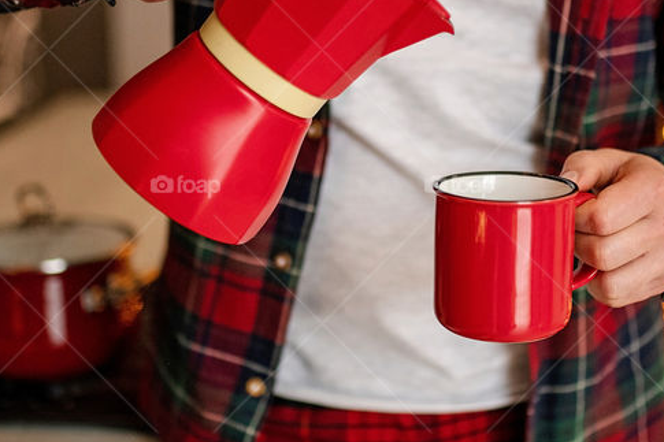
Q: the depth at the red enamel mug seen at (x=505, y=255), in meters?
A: 0.911 m
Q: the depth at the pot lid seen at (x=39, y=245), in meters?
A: 1.293 m
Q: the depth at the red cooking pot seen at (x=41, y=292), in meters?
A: 1.207 m
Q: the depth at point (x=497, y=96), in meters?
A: 1.101 m
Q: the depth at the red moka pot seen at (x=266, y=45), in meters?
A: 0.844 m
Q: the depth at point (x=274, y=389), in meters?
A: 1.117 m
